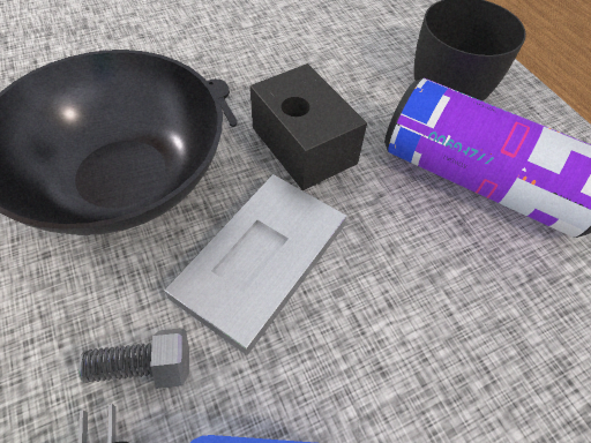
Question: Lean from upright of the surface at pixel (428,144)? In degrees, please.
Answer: around 19 deg

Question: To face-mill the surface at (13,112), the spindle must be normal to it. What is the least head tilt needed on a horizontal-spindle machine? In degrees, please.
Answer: around 24 deg

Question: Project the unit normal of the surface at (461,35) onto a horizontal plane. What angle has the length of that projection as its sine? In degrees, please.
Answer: around 83 deg

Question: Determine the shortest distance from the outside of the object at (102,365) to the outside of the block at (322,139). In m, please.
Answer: around 0.12 m

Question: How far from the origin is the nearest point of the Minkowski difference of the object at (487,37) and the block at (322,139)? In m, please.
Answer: around 0.09 m

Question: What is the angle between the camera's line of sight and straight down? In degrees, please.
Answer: around 33 deg

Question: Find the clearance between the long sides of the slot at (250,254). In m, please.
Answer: around 0.02 m

